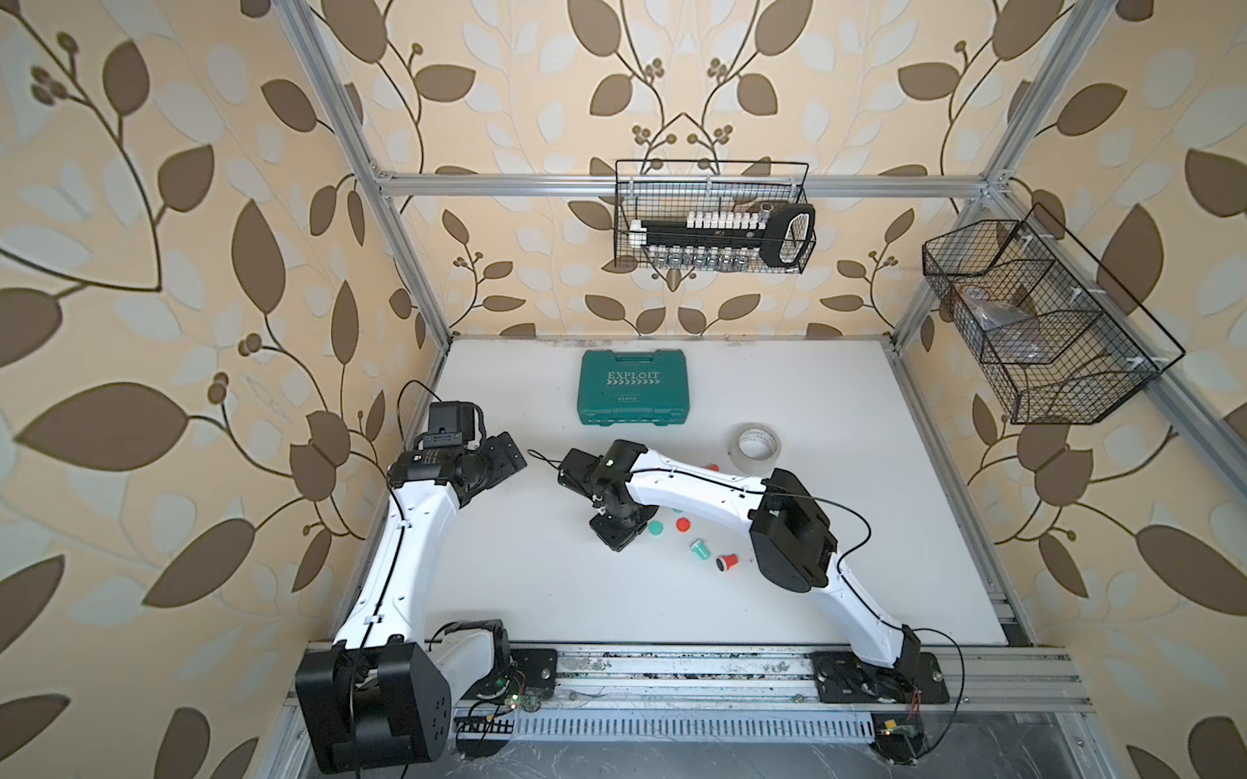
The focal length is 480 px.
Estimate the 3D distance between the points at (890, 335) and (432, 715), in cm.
126.1
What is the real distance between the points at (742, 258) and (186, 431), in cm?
85.0
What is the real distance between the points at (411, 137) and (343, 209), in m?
0.182
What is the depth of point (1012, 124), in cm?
85.1
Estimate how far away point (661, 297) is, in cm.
117.0
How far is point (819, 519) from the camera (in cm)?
58.4
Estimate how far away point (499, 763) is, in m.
0.687
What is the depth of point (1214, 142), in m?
0.577
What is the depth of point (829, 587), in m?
0.574
